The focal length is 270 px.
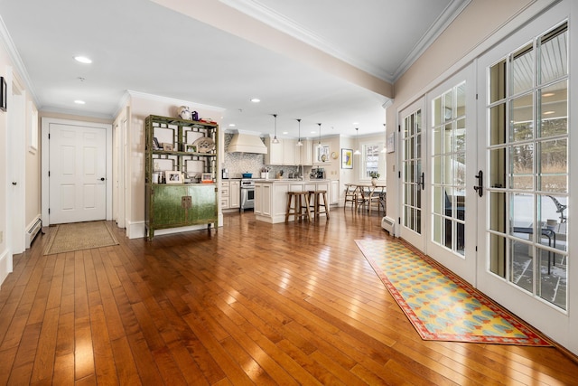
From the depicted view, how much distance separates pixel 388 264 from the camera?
297 cm

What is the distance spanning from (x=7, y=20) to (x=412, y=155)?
4.63 metres

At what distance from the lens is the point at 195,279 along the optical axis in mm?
2543

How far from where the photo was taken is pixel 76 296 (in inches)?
87.3

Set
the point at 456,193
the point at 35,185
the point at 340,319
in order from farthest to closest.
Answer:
the point at 35,185 > the point at 456,193 > the point at 340,319

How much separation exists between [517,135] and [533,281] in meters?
0.99

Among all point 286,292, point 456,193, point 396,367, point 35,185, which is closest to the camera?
point 396,367

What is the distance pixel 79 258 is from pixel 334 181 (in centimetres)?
697

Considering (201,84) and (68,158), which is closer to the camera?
(201,84)

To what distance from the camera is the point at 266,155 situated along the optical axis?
9.05 meters

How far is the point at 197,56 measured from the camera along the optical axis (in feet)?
10.4

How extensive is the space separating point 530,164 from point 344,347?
5.55 feet

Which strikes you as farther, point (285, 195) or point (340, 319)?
point (285, 195)

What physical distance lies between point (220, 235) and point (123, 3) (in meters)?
3.28

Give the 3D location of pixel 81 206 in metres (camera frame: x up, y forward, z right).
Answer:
(-0.29, 5.72, -4.43)

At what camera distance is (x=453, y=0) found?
97.0 inches

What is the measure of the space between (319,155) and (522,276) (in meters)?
7.67

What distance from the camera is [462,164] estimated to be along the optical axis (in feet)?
8.37

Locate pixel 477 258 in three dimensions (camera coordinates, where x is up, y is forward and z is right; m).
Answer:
(-0.55, 2.27, 1.60)

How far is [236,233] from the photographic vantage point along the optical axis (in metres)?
4.70

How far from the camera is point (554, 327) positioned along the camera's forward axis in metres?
1.55

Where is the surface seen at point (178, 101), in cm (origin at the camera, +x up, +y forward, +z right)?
(166, 486, -201)

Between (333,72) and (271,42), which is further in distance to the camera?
(333,72)
